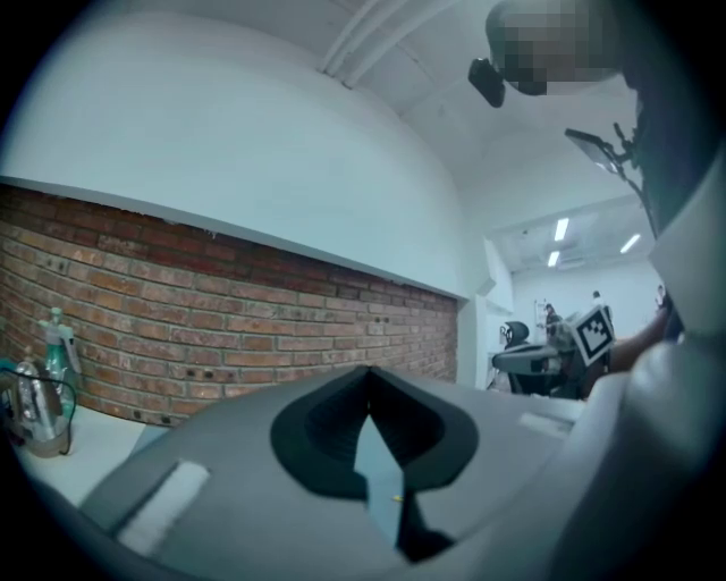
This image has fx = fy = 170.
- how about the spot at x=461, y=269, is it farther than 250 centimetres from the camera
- no
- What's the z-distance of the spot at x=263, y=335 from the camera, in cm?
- about 52.7 centimetres
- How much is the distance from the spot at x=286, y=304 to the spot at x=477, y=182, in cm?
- about 232.3 centimetres
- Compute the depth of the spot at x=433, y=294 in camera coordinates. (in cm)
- about 129.9 centimetres
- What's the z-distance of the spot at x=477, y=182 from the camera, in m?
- about 1.635 metres
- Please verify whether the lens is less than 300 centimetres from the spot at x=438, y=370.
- yes
